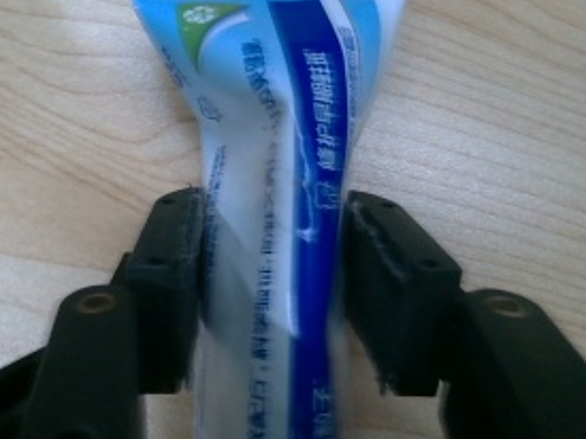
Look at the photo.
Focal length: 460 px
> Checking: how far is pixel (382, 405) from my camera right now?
0.111 meters
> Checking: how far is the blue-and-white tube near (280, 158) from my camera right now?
0.078 meters
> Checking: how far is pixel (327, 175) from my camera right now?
0.078 meters
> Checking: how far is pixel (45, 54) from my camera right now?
0.109 meters
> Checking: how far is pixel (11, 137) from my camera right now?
0.106 meters
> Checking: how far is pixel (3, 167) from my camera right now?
0.105 meters
